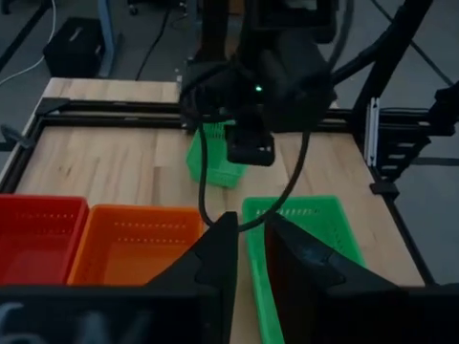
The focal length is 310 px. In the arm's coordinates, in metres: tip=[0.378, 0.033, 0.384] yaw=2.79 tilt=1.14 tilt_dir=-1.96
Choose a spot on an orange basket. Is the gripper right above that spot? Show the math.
Orange basket: pixel (137, 238)
Spot straight below the gripper: below the image
Gap right in the image ≈ -0.096 m
Gap up in the image ≈ 0.127 m
Image right, in the arm's axes = (cos(yaw), sin(yaw)) = (cos(2.79), sin(2.79)) = (-0.939, 0.344)
Image up, in the arm's axes = (-sin(yaw), cos(yaw)) = (-0.344, -0.939)
Move = gap right · image right + gap up · image up = -0.096 · (-0.939, 0.344) + 0.127 · (-0.344, -0.939) = (0.046, -0.152) m
Target = tip + move = (0.378, 0.033) + (0.046, -0.152) = (0.424, -0.119) m
Length of the move = √(0.046² + (-0.152)²) = 0.159 m
Lined up (within 0.02 m)? 0.159 ≥ 0.02, so no
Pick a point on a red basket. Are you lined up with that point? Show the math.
Red basket: pixel (10, 244)
Spot straight below the gripper: below the image
Gap right in the image ≈ -0.233 m
Gap up in the image ≈ 0.118 m
Image right, in the arm's axes = (cos(yaw), sin(yaw)) = (cos(2.79), sin(2.79)) = (-0.939, 0.344)
Image up, in the arm's axes = (-sin(yaw), cos(yaw)) = (-0.344, -0.939)
Move = gap right · image right + gap up · image up = -0.233 · (-0.939, 0.344) + 0.118 · (-0.344, -0.939) = (0.178, -0.191) m
Target = tip + move = (0.378, 0.033) + (0.178, -0.191) = (0.556, -0.158) m
Length of the move = √(0.178² + (-0.191)²) = 0.261 m
Lined up (within 0.02 m)? 0.261 ≥ 0.02, so no
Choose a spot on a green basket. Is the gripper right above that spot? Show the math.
Green basket: pixel (316, 213)
Spot straight below the gripper: below the image
Gap right in the image ≈ 0.107 m
Gap up in the image ≈ 0.163 m
Image right, in the arm's axes = (cos(yaw), sin(yaw)) = (cos(2.79), sin(2.79)) = (-0.939, 0.344)
Image up, in the arm's axes = (-sin(yaw), cos(yaw)) = (-0.344, -0.939)
Move = gap right · image right + gap up · image up = 0.107 · (-0.939, 0.344) + 0.163 · (-0.344, -0.939) = (-0.157, -0.116) m
Target = tip + move = (0.378, 0.033) + (-0.157, -0.116) = (0.221, -0.083) m
Length of the move = √((-0.157)² + (-0.116)²) = 0.195 m
Lined up (within 0.02 m)? 0.195 ≥ 0.02, so no
